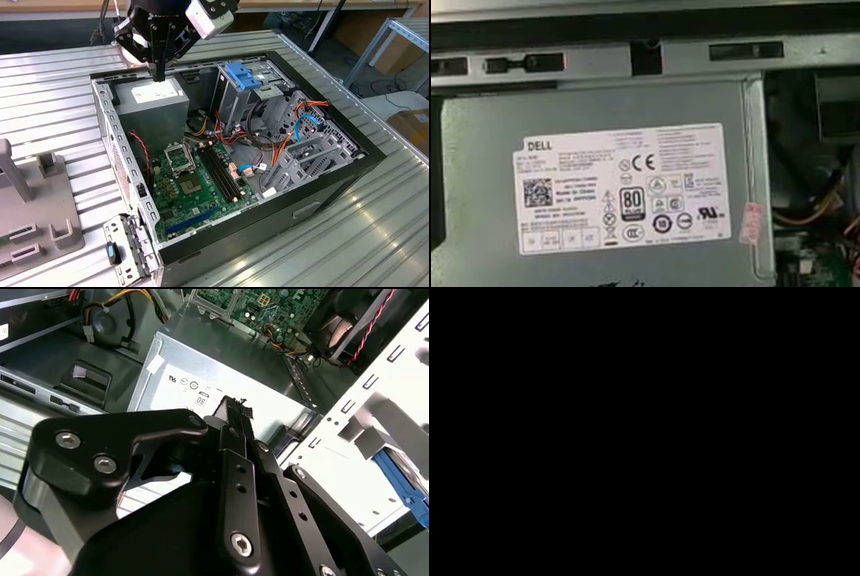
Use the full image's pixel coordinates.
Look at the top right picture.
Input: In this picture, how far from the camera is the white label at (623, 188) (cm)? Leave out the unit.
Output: 21.5
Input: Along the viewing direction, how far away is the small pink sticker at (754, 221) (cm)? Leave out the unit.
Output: 21.6
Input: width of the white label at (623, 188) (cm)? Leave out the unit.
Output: 4.2
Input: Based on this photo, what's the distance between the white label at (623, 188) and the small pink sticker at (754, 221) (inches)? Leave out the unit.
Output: 1.9
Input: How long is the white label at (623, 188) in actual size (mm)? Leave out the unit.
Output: 77
